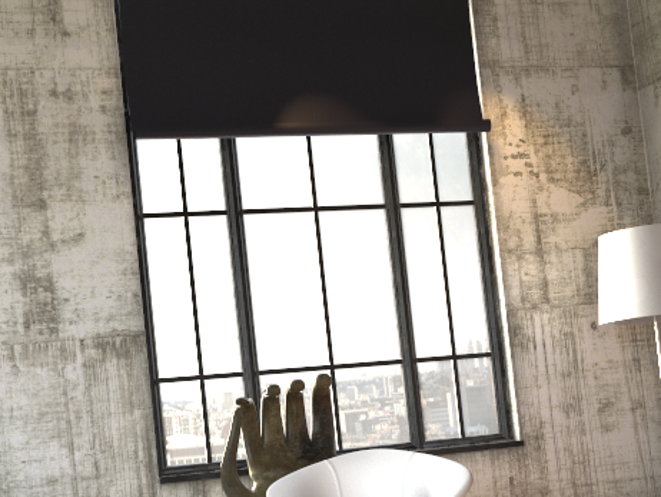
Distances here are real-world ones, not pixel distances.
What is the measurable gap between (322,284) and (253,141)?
103cm

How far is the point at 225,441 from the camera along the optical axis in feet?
25.8

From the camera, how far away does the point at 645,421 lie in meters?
8.97

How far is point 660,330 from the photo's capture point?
9.14 metres

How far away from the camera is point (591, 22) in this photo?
9356 millimetres

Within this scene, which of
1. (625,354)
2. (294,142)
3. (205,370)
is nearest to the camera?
(205,370)

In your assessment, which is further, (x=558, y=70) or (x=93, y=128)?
(x=558, y=70)

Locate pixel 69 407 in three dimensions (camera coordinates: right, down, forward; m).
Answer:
(-1.55, 0.94, 7.41)

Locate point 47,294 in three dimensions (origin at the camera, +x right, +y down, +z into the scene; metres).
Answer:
(-1.69, 0.27, 7.48)

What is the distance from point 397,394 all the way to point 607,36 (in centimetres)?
302

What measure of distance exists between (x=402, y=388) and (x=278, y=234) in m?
1.31

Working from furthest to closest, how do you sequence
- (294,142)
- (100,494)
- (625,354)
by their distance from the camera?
(625,354) → (294,142) → (100,494)

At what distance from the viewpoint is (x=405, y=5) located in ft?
28.7

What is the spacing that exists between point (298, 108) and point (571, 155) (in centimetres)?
204

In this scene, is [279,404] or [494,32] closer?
[279,404]

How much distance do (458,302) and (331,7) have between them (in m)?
2.12

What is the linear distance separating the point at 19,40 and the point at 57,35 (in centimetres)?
25

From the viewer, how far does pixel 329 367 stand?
8.22m

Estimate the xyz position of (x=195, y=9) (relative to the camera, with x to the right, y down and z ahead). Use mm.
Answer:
(-862, -1504, 8162)

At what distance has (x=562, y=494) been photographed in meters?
8.62

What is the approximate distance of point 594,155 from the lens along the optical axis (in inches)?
361

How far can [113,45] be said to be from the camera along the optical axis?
26.0 feet

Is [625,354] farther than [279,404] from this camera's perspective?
Yes
